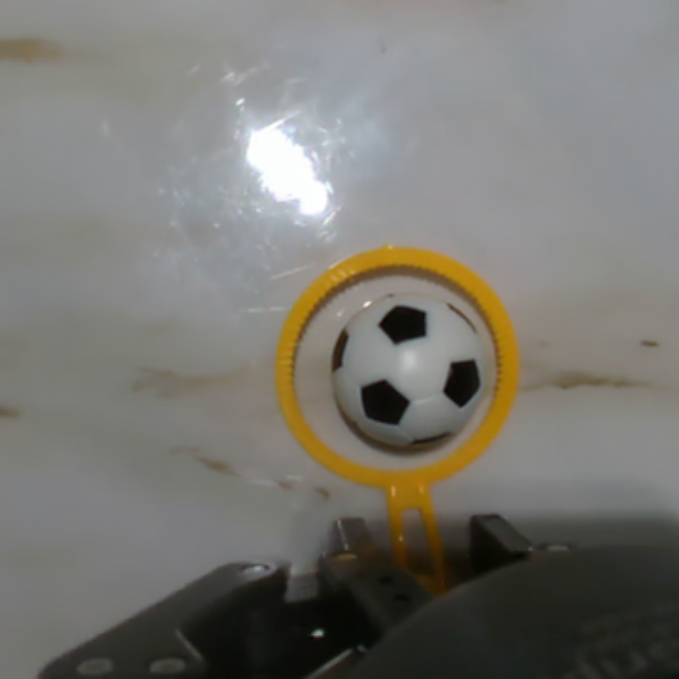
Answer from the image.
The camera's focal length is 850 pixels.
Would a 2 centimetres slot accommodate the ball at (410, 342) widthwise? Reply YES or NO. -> NO
